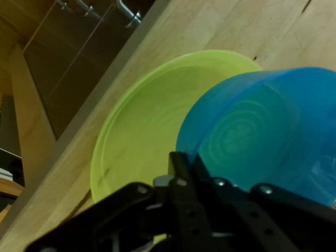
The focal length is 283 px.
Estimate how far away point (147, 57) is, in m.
0.209
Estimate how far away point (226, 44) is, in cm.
23.1
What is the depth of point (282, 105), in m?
0.189
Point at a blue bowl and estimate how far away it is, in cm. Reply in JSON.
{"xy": [283, 131], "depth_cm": 20.1}
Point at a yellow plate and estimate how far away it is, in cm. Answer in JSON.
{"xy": [134, 143], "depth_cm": 23.7}
